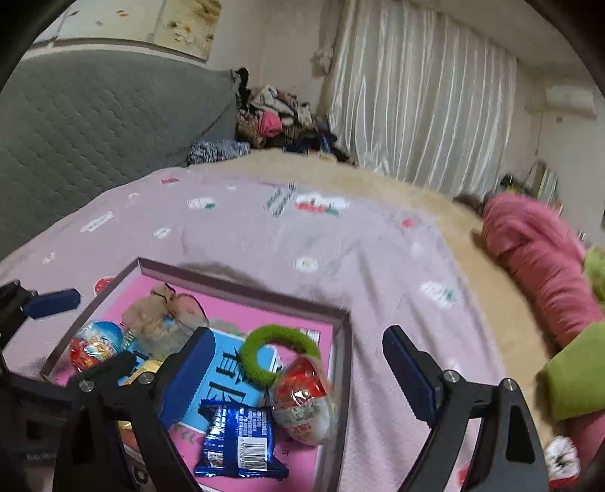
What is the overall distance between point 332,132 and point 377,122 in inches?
18.12

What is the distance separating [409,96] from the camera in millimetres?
1662

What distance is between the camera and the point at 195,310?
0.753ft

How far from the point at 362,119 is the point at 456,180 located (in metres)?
1.258

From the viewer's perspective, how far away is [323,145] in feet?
5.405

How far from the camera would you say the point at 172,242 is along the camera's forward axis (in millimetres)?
353

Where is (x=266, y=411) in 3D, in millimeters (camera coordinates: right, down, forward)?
(-28, 119, 161)

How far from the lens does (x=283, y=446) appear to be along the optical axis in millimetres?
152

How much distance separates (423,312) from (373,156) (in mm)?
2136

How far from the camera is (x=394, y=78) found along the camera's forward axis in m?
1.577

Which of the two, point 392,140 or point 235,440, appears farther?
point 392,140

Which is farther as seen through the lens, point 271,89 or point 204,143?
point 271,89

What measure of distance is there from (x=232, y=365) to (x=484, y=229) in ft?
2.663

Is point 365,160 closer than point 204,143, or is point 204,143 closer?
point 204,143

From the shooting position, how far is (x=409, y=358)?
0.276 ft

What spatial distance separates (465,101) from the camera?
1.530 m

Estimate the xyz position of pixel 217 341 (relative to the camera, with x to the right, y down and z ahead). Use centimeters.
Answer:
(-8.9, 8.3, 23.2)

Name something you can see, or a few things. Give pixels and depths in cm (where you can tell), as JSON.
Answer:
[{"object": "pink garment", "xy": [536, 257]}, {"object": "beige scrunchie", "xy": [159, 316], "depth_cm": 19.7}, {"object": "green ring", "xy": [278, 352]}, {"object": "red egg toy", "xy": [305, 402], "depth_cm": 14.3}, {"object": "shallow pink box", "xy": [239, 309], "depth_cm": 27.4}, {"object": "blue-and-red egg toy", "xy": [96, 344]}]
